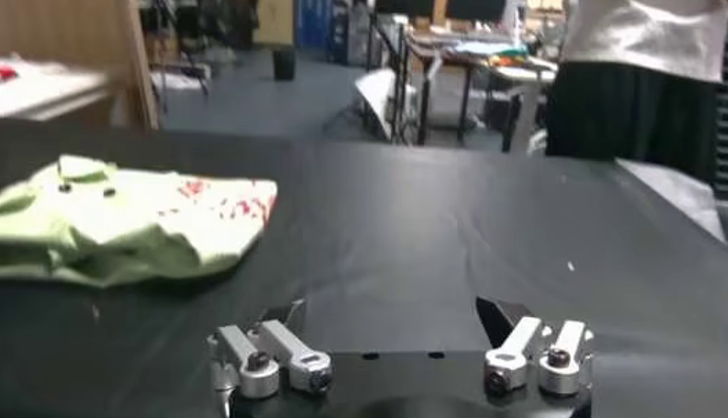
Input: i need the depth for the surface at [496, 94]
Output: 390.6 centimetres
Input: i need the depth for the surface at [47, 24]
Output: 146.3 centimetres
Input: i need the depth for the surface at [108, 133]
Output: 75.9 centimetres
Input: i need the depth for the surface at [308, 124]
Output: 372.7 centimetres
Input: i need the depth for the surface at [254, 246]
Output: 47.2 centimetres
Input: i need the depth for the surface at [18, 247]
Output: 39.2 centimetres
